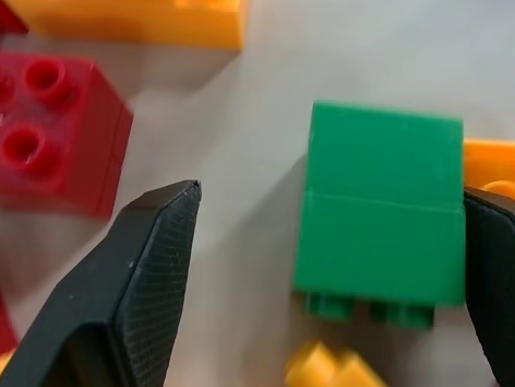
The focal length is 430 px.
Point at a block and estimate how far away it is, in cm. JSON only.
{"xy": [382, 210], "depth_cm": 8.6}
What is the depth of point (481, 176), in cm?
10.5
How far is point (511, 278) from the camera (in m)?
0.074
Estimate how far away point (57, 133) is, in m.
0.092
